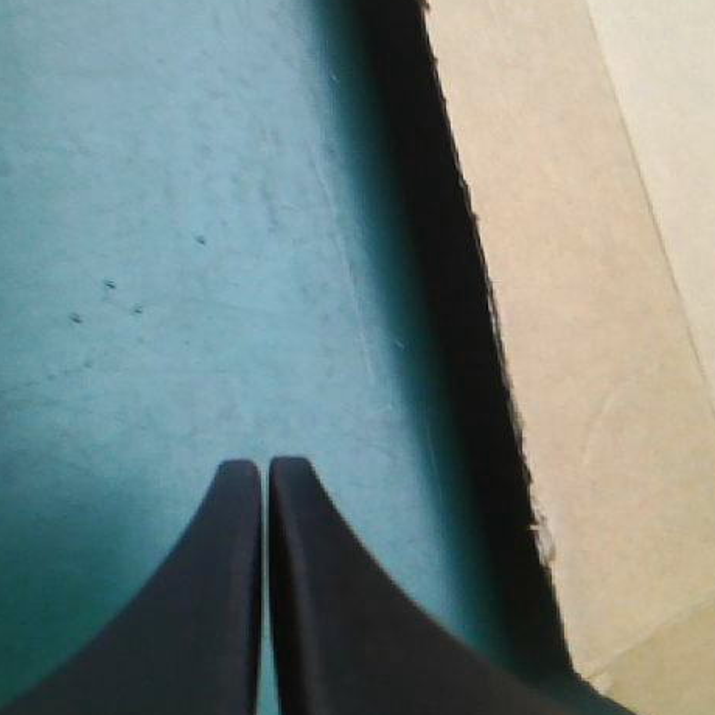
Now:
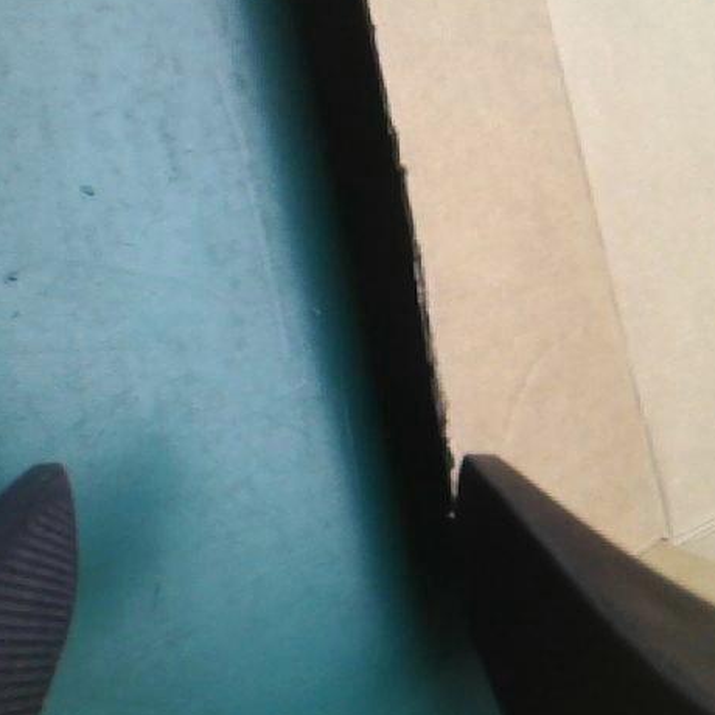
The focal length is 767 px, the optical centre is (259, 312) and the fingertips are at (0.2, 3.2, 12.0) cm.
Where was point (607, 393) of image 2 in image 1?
[688, 427]
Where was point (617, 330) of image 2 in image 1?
[696, 368]
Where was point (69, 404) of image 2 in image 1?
[182, 418]
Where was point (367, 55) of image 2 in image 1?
[440, 122]
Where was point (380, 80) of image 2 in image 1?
[451, 142]
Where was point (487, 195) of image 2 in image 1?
[557, 241]
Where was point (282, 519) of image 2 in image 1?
[370, 532]
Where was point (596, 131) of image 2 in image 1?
[665, 188]
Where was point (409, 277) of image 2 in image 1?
[483, 308]
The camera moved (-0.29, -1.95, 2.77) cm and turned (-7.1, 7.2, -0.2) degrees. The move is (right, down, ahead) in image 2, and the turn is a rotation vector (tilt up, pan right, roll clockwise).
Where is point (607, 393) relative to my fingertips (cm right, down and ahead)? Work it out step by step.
In image 1: (688, 427)
Lens distortion: small
Without the rotation = (688, 427) rotated by (7.1, -7.2, 0.2) degrees = (565, 328)
Shift in y = 328 − 393 = -65 px
Pixels from centre = 328 − 312 = 16 px
Depth = (focal length × move down − pixels from centre × move ahead) / shift = (767 × (-1.95) − 16 × 2.77) / (-65) = (-1495.65 − 44.32) / (-65) = -1539.97 / (-65) = 23.7 cm
Right of the camera ≈ 10.6 cm
Down from the camera ≈ 2.5 cm
From the fingertips = (right, down, depth) − fingertips = (10.6, 2.5, 23.7) − (0.2, 3.2, 12.0) = (10.4, -0.7, 11.7) cm
Between the fingers? no
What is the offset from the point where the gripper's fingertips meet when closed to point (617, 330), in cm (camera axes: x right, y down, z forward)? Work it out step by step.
In image 1: (696, 368)
Lens distortion: small
Without the rotation = (696, 368) rotated by (7.1, -7.2, 0.2) degrees = (576, 273)
Shift in y = 273 − 330 = -57 px
Pixels from centre = 273 − 312 = -39 px
Depth = (focal length × move down − pixels from centre × move ahead) / shift = (767 × (-1.95) − (-39) × 2.77) / (-57) = (-1495.65 − (-108.03)) / (-57) = -1387.62 / (-57) = 24.3 cm
Right of the camera = (x − centre x) × depth / focal length = (617 − 259) × 24.3 / 767 = 11.3 cm
Down from the camera = (y − centre y) × depth / focal length = (330 − 312) × 24.3 / 767 = 0.6 cm
From the fingertips = (right, down, depth) − fingertips = (11.3, 0.6, 24.3) − (0.2, 3.2, 12.0) = (11.1, -2.6, 12.3) cm
Between the fingers? no
